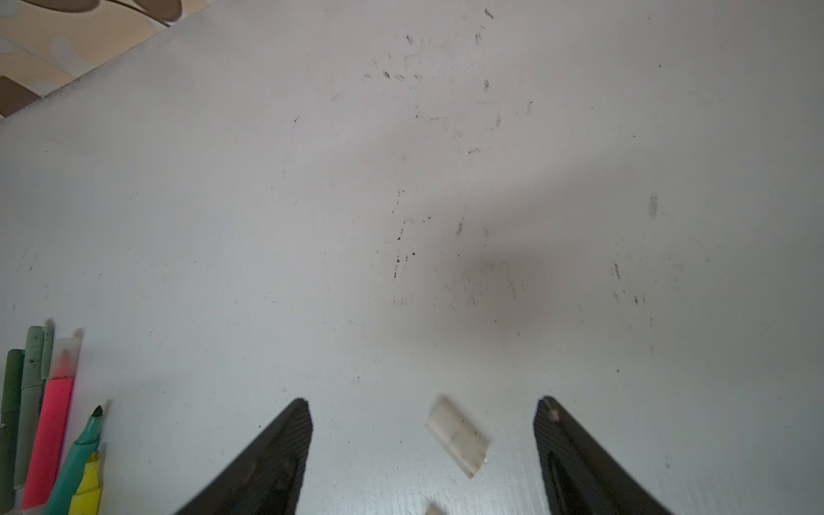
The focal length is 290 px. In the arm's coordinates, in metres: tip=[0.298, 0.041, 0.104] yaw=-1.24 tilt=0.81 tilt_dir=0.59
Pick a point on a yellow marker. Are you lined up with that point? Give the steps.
Yellow marker: pixel (87, 498)
Where the gripper would land if lowered straight down: (458, 383)
Offset right in the picture ≈ -0.295 m
Offset up in the picture ≈ -0.084 m
Picture right, in the arm's axes = (cos(yaw), sin(yaw)) = (cos(-1.24), sin(-1.24)) = (0.325, -0.946)
Picture up, in the arm's axes = (-sin(yaw), cos(yaw)) = (0.946, 0.325)
Move = offset right · picture right + offset up · picture up = -0.295 · (0.325, -0.946) + (-0.084) · (0.946, 0.325) = (-0.175, 0.252) m
Goal = tip + move = (0.298, 0.041) + (-0.175, 0.252) = (0.123, 0.293) m
Distance to move = √((-0.175)² + 0.252²) = 0.307 m
Lined up (within 0.02 m)? 0.307 ≥ 0.02, so no
